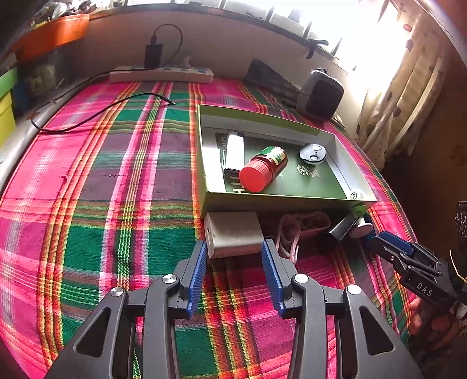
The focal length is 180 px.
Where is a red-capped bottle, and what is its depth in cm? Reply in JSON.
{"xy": [262, 169], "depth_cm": 16.1}
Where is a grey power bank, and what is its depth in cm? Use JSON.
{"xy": [233, 231], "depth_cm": 12.7}
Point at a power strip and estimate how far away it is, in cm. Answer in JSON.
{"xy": [160, 75], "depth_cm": 31.9}
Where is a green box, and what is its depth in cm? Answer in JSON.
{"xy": [277, 201], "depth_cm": 14.4}
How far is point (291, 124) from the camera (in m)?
0.25
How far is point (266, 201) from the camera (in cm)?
14.2
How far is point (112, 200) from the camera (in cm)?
13.3
